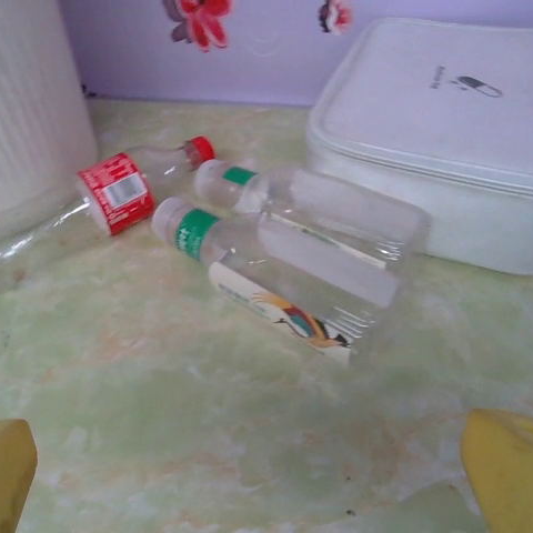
Prompt: If a perception system reported the red-label bottle at 97,199's side relative to the gripper in the camera view with left and right swapped by a bug, which side would it report, left or right?
A) right B) left
Response: A

Prompt: A puck slides from the white square lidded box at 459,122 horizontally toward the right border of the image. Will it go over the image's central vertical line?
A) no B) yes
Response: A

